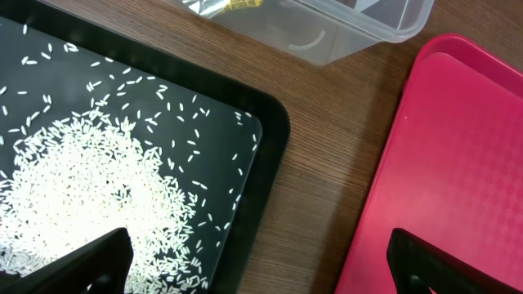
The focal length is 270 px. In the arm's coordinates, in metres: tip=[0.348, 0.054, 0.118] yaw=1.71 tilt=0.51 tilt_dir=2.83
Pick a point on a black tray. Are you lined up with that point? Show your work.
Black tray: pixel (46, 19)
Going straight down, the gripper lands at: (223, 189)
Offset right in the image ≈ -0.118 m
Offset up in the image ≈ 0.116 m
Image right, in the arm's axes = (cos(yaw), sin(yaw)) = (cos(1.71), sin(1.71)) = (-0.139, 0.990)
Image up, in the arm's axes = (-sin(yaw), cos(yaw)) = (-0.990, -0.139)
Move = offset right × image right + offset up × image up = -0.118 × (-0.139, 0.990) + 0.116 × (-0.990, -0.139) = (-0.098, -0.133) m
Target = tip + move = (0.348, 0.054) + (-0.098, -0.133) = (0.250, -0.079) m
Length of the move = √((-0.098)² + (-0.133)²) = 0.165 m
Lined up (within 0.02 m)? 0.165 ≥ 0.02, so no
